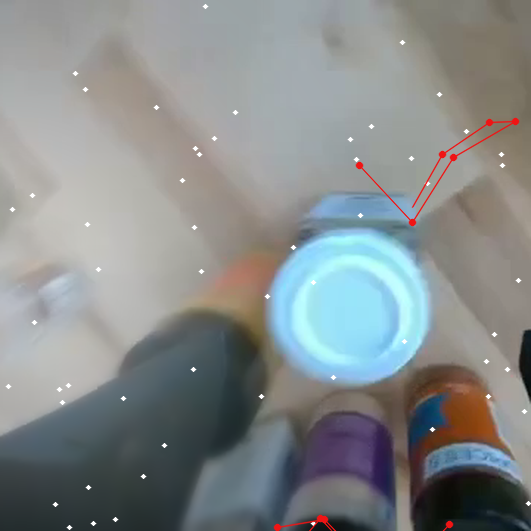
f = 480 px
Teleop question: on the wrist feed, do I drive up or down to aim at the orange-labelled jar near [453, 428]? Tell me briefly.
Should be down.
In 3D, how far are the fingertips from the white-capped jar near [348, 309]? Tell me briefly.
Estimated at 0.025 m.
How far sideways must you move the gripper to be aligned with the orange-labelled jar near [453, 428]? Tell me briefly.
For the orange-labelled jar near [453, 428]: 0.039 m to the right.
